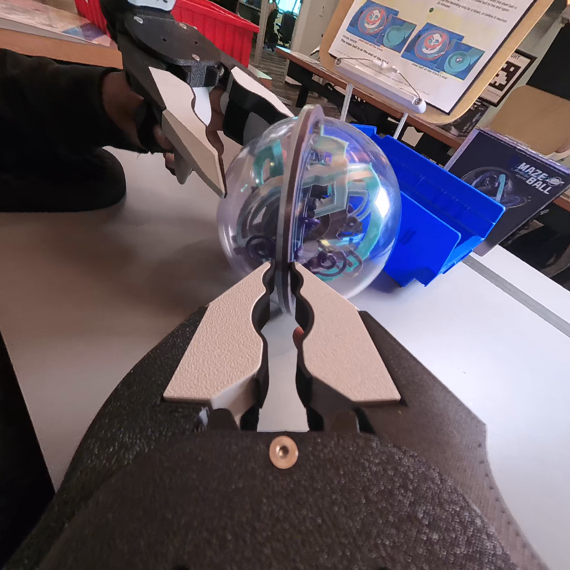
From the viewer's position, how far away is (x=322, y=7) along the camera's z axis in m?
3.896

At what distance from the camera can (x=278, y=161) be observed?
0.149 m

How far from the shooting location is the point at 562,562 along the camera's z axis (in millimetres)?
176

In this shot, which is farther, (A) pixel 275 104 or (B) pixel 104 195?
(B) pixel 104 195

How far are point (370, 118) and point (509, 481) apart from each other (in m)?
1.990

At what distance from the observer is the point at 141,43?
0.169 meters

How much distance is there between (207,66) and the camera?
0.197 m

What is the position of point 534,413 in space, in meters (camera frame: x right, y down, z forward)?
(0.269, 0.139, 0.259)

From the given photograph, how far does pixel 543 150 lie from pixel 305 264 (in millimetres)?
1844

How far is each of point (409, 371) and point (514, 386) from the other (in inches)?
12.61

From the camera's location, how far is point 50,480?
0.132 meters

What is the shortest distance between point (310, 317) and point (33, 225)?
29.6 cm

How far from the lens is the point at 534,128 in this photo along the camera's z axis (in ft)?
4.005

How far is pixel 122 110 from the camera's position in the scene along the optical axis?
22.7cm

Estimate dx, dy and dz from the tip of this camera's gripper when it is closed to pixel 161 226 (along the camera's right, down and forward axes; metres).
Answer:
(-0.144, -0.054, 0.127)

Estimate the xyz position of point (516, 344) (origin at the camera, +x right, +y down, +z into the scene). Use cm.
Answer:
(31.7, 8.2, 32.8)

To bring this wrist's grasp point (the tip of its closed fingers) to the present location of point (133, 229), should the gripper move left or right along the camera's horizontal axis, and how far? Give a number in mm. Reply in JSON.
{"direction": "left", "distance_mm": 168}

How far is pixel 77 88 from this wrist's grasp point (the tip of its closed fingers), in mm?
265

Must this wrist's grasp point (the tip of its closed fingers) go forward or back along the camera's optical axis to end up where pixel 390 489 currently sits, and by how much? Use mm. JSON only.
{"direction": "back", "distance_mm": 108}

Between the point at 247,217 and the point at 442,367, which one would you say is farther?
the point at 442,367

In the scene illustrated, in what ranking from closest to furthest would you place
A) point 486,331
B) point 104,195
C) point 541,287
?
point 104,195 < point 486,331 < point 541,287

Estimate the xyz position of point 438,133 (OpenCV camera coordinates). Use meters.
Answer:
(0.866, -0.858, 1.354)

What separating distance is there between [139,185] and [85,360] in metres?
0.241

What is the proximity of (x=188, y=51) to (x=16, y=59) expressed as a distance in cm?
16.8

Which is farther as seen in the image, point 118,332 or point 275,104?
point 275,104

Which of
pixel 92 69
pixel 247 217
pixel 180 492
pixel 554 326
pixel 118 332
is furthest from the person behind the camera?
pixel 554 326

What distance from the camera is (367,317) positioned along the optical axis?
0.301 ft
